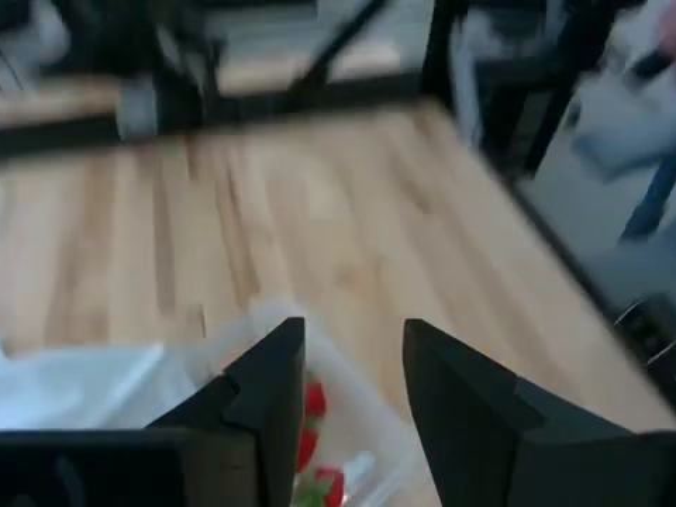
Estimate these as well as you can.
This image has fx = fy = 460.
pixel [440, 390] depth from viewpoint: 8.2 cm
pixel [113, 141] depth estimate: 62.4 cm
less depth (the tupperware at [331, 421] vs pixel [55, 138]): The tupperware at [331, 421]
